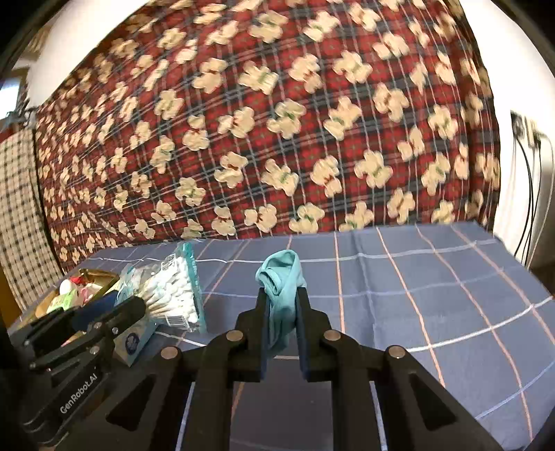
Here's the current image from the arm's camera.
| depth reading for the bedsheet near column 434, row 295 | 21 cm |
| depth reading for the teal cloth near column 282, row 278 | 11 cm |
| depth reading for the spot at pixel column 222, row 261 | 38 cm |
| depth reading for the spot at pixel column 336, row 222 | 43 cm |
